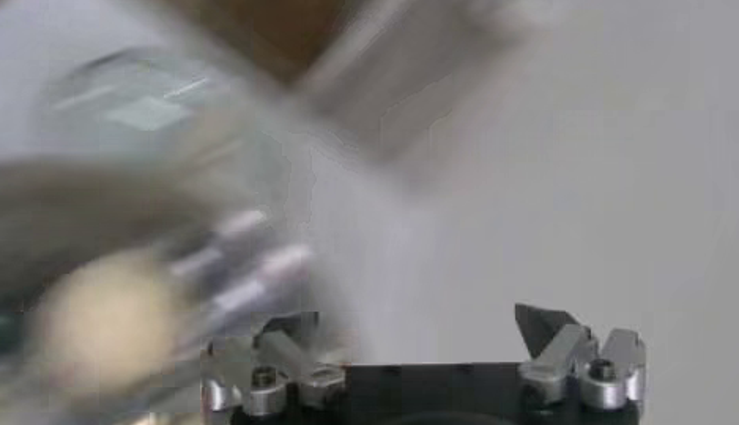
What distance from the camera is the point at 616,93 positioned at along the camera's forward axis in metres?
0.563

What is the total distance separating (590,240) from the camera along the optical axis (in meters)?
0.522

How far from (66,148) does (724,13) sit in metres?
0.673

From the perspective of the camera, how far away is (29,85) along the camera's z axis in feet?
1.798

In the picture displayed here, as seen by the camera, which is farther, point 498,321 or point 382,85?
point 382,85

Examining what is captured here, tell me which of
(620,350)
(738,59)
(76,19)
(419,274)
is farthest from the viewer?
(419,274)

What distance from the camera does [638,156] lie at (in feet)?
1.670

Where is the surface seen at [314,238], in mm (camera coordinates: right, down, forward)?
(-70, 34, 684)

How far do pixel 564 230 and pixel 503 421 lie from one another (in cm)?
45.9

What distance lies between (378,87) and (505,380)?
2.416 feet

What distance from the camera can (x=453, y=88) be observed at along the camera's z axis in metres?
0.826

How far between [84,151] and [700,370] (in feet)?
1.988

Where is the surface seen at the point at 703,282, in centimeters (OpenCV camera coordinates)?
(28.7, 6.0, 42.5)

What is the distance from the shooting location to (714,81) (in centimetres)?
47.6

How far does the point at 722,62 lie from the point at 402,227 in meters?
0.471

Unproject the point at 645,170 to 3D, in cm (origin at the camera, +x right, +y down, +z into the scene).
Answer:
(27.6, -4.2, 49.9)

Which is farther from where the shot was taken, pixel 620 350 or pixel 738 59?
pixel 738 59

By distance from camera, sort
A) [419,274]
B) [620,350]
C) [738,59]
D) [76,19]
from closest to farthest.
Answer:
[620,350] → [738,59] → [76,19] → [419,274]

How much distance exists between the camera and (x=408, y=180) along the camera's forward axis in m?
0.858

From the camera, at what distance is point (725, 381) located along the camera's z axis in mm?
381

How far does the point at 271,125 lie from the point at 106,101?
214 mm

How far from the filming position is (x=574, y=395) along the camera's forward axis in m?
0.152

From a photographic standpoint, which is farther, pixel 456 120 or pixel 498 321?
pixel 456 120
